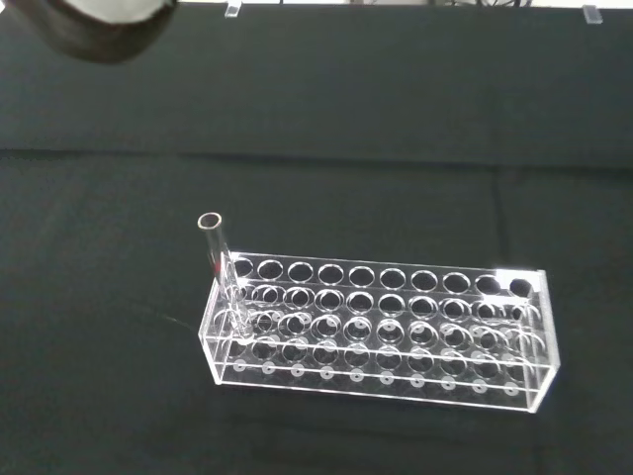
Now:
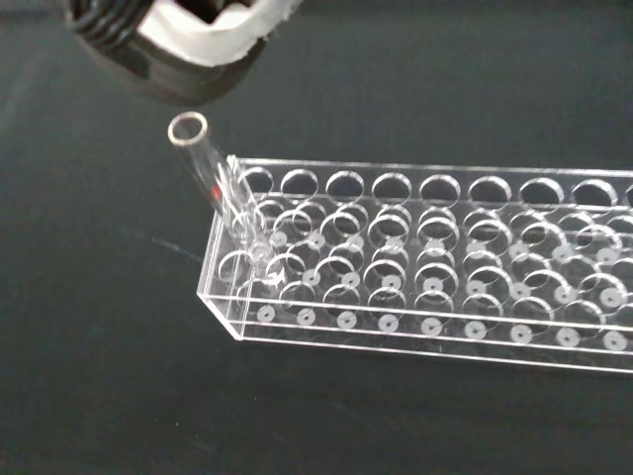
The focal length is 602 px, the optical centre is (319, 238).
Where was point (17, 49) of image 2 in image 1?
[59, 178]
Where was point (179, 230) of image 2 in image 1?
[178, 306]
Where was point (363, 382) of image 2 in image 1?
[308, 412]
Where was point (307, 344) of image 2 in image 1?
[268, 387]
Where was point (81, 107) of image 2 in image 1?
[108, 220]
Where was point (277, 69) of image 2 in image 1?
[255, 200]
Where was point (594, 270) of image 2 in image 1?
[466, 338]
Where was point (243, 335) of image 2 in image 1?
[222, 379]
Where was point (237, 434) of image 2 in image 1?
[215, 448]
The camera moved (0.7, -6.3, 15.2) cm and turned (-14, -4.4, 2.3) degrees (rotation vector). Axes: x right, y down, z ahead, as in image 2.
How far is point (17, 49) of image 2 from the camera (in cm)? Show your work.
Match in image 1: (59, 178)
Lens distortion: small
With the camera's turn undone = (59, 178) rotated by (14, 4.4, -2.3) degrees = (95, 37)
Shift in x = 95 - 17 = 78 px
Pixels from centre = 95 - 319 = -224 px
Depth = (focal length * move right - pixels from centre * move ahead) / shift = (602 * 0.7 - (-224) * 15.2) / 78 = (421.4 - (-3404.8)) / 78 = 3826.2 / 78 = 49.1 cm
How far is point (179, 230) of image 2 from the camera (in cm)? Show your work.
Match in image 1: (178, 306)
Lens distortion: small
With the camera's turn undone = (178, 306) rotated by (14, 4.4, -2.3) degrees = (226, 163)
Shift in y = 163 - 230 = -67 px
Pixels from centre = 163 - 238 = -75 px
Depth = (focal length * move down - pixels from centre * move ahead) / shift = (602 * (-6.3) - (-75) * 15.2) / (-67) = (-3792.6 - (-1140)) / (-67) = -2652.6 / (-67) = 39.6 cm
